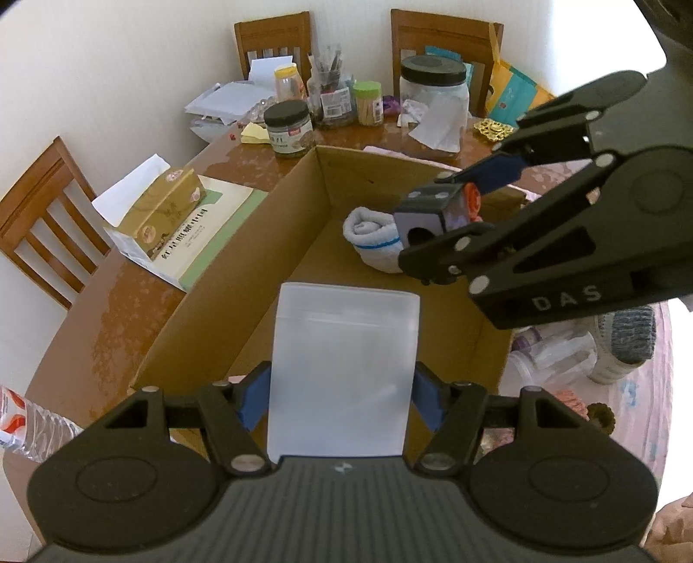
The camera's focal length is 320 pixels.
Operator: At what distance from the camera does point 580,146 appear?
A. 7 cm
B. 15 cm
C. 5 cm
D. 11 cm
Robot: D
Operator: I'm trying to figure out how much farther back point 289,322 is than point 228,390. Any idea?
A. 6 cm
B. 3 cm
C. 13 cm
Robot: B
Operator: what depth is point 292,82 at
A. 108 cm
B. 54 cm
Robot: B
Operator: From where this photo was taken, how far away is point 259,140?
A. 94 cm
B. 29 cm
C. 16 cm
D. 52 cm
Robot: D
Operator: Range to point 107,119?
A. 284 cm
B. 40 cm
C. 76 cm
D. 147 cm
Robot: C
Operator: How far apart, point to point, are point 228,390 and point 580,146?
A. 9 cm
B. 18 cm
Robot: B
